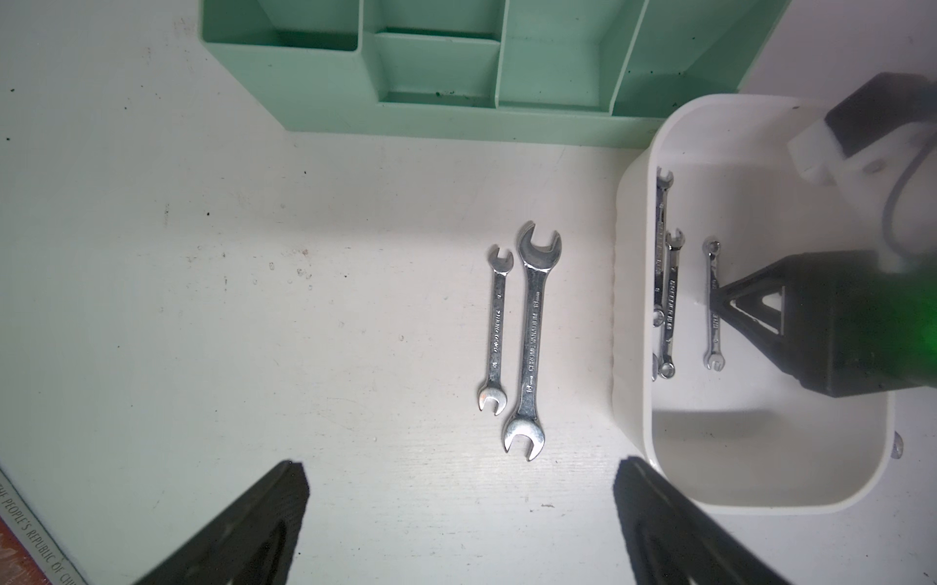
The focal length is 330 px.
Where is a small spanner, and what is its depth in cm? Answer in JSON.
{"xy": [714, 360], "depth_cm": 26.7}
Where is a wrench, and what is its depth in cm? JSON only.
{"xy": [538, 259], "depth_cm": 26.2}
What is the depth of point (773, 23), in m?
0.186
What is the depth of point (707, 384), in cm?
26.8
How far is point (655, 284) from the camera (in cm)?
26.6
